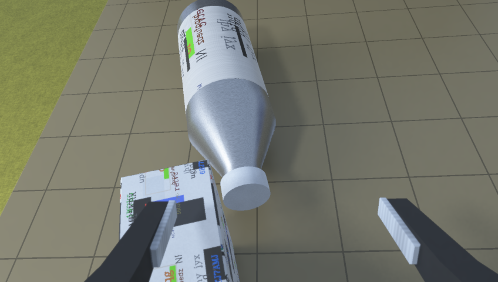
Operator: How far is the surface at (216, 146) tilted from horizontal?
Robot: 47 deg
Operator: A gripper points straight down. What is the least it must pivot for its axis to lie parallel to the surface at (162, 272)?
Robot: 90 deg
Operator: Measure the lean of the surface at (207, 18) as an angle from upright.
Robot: 87 deg
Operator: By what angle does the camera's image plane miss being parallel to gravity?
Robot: 50 deg
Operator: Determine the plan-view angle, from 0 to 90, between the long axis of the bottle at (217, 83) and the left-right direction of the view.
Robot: 79 deg
